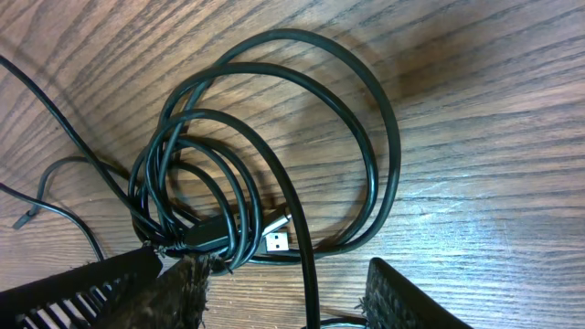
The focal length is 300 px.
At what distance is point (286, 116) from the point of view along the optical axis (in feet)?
0.48

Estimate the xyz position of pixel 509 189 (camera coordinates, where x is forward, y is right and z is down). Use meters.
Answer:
(0.123, 0.092, 0.011)

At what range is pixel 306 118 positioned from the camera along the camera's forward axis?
0.14m

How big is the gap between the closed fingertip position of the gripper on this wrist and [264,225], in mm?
67

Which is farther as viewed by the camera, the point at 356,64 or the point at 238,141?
the point at 238,141

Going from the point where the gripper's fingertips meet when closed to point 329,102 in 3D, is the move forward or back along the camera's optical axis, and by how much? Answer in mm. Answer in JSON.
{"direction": "forward", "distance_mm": 34}

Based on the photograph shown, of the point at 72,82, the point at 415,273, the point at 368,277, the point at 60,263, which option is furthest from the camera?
the point at 60,263

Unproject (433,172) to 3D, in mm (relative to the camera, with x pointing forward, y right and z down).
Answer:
(132, 64, 4)

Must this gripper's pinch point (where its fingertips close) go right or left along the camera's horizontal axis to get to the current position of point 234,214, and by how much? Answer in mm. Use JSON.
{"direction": "left", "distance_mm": 32}

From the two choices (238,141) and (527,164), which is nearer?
(527,164)

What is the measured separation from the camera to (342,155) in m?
0.14

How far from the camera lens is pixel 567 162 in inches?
4.42

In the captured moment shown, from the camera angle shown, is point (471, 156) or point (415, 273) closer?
point (471, 156)

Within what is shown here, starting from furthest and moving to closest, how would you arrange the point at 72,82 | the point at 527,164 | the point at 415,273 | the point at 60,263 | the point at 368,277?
the point at 60,263, the point at 72,82, the point at 415,273, the point at 527,164, the point at 368,277

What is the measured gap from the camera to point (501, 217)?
0.425 ft

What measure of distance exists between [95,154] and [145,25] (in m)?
0.11

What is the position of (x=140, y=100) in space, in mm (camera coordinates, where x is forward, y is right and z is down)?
(174, -88, -37)

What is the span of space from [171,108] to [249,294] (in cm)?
14.1

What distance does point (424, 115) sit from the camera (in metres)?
0.12

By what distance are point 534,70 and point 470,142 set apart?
3.2 cm

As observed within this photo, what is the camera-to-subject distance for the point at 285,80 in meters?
0.14

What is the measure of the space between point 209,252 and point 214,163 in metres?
0.05

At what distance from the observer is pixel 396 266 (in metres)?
0.16

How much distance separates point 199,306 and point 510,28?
0.14 metres

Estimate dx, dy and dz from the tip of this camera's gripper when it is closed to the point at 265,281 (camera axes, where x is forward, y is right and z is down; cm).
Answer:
(10.8, -1.6, 4.6)

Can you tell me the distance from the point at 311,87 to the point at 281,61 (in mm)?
20

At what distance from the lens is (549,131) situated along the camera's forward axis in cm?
11.0
